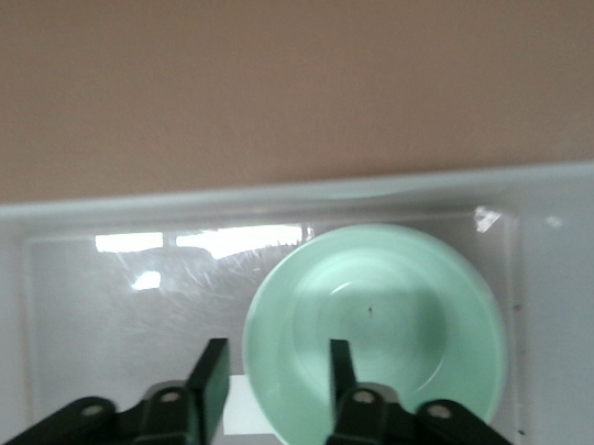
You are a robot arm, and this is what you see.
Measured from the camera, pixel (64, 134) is 0.261 m away.
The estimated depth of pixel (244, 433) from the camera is 0.254 m.
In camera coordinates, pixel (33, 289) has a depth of 0.263 m.
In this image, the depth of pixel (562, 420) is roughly 0.238 m.
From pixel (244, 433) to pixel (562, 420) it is 0.183 m.
